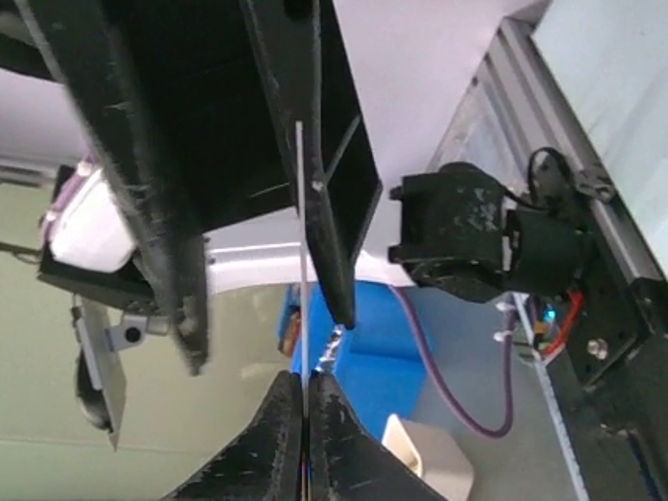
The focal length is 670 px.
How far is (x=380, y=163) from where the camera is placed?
86.5 cm

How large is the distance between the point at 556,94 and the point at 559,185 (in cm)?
11.0

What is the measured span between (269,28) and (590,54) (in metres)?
0.475

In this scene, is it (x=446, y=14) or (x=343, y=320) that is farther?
(x=446, y=14)

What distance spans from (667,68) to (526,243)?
0.151 meters

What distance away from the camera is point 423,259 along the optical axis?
0.475 metres

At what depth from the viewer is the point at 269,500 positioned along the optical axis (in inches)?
2.93

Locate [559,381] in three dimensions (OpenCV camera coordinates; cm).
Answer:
(17.6, 10.3, 52.7)

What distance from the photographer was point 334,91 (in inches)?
7.98

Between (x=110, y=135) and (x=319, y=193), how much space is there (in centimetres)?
5.5

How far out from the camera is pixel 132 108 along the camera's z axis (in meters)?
0.170

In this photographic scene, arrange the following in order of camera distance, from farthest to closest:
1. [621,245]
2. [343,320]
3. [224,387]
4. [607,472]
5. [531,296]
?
[224,387]
[531,296]
[621,245]
[607,472]
[343,320]

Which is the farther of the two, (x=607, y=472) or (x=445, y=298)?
(x=445, y=298)

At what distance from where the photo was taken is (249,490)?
3.09 inches

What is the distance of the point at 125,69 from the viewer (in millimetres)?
177

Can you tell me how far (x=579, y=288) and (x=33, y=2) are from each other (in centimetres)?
44.1

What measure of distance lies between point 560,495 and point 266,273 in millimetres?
281

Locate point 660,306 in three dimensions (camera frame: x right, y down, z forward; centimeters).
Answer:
(21.5, 3.7, 44.7)

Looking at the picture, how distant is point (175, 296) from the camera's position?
0.155 meters

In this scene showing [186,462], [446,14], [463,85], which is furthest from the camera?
[186,462]

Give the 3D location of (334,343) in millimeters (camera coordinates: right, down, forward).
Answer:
(-1, 109, 778)

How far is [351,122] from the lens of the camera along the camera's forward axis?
0.206 meters
